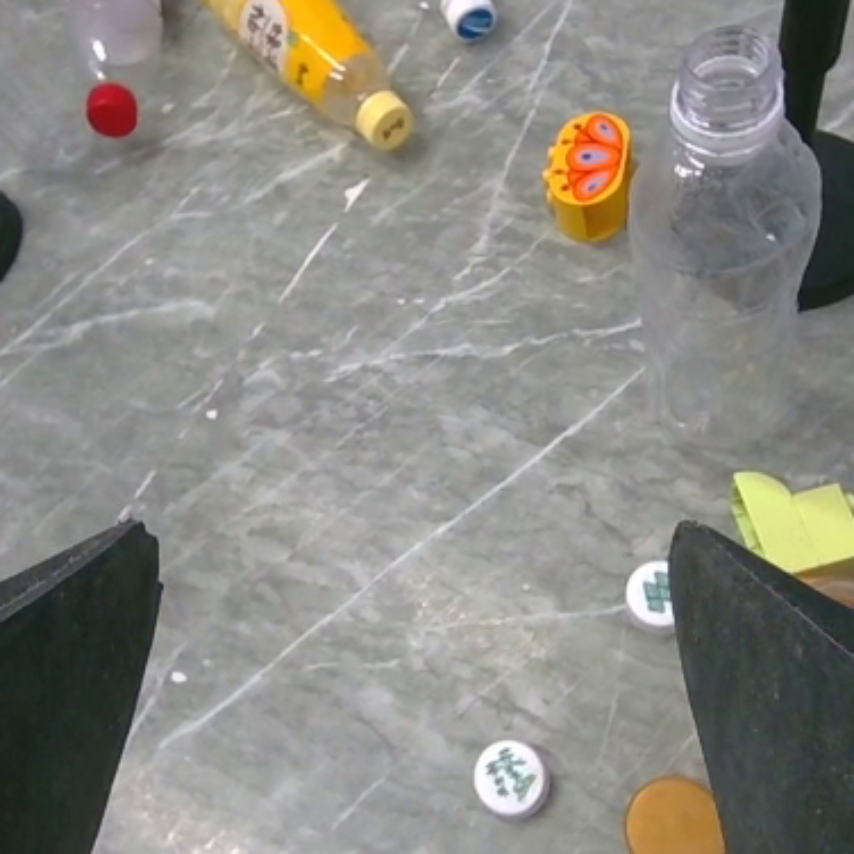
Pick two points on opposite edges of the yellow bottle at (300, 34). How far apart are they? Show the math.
Real size ≈ 5.7 cm
Edge pixels: (269, 66), (335, 0)
Size in pixels = sqrt((335 - 269)^2 + (66 - 0)^2) = 93 px
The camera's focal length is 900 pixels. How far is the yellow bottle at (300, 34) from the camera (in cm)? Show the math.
Depth = focal length * real size / size in pixels = 900 * 5.7 / 93 = 55.2 cm
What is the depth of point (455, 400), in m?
0.46
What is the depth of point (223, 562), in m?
0.45
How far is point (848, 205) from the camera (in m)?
0.44
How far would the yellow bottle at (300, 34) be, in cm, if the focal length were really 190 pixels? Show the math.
Depth = focal length * real size / size in pixels = 190 * 5.7 / 93 = 11.6 cm
